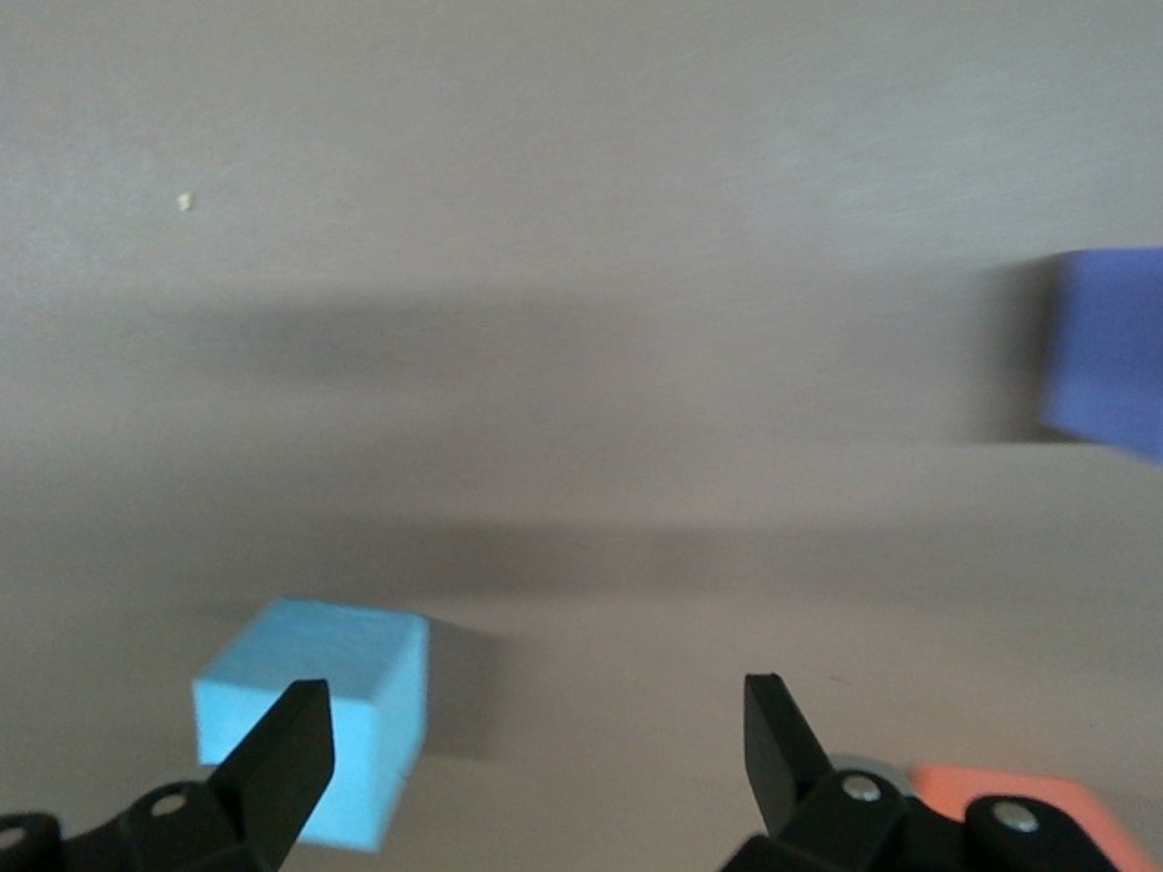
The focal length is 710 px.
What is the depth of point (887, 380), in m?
0.24
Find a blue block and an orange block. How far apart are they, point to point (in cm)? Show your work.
Blue block: at (1103, 386), depth ~ 21.1 cm
Orange block: at (947, 789), depth ~ 27.9 cm
Offset in the image plane ~ 15.7 cm
Depth offset = 27.9 - 21.1 = 6.8 cm
Straight-line distance = sqrt(offset in the image plane**2 + depth offset**2) = sqrt(15.7**2 + 6.8**2) = 17.1 cm
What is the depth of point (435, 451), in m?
0.26
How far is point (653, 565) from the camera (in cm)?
26.8
